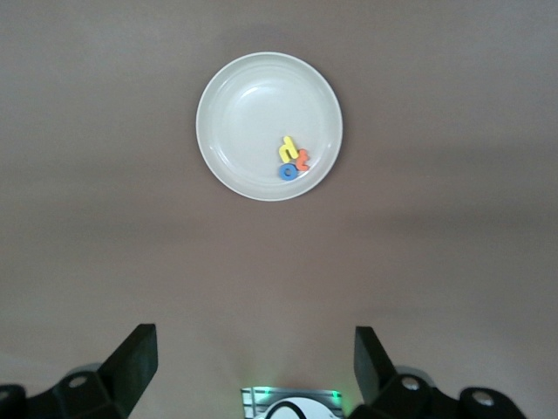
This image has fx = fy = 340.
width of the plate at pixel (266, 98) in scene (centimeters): 20
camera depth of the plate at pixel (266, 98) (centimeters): 46
